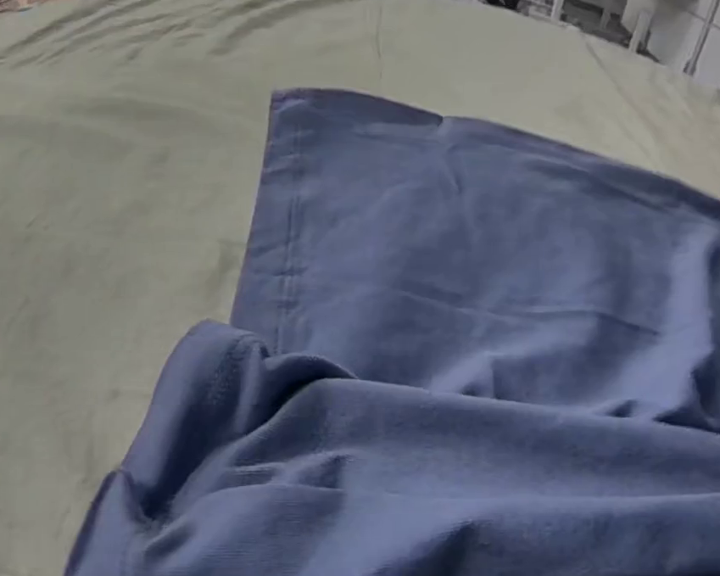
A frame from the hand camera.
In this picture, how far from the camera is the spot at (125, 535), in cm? Estimated at 9.2 centimetres.
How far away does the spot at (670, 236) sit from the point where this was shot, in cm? 24.1 centimetres, roughly.
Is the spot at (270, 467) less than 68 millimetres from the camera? nope
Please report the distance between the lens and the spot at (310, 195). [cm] Around 21.5 centimetres.
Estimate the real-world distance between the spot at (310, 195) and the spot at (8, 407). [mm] approx 149 millimetres
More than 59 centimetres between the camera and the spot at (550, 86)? nope
